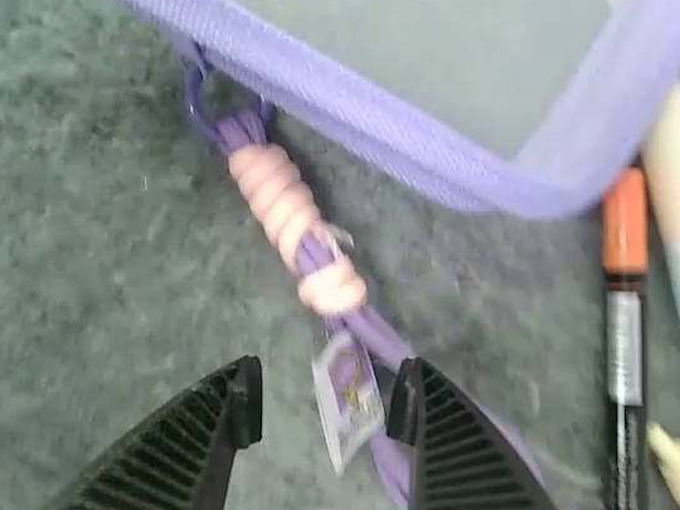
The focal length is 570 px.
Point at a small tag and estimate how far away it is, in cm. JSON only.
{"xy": [346, 393], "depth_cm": 15.4}
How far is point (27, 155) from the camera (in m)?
0.158
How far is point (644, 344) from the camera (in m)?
0.155
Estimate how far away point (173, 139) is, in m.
0.157
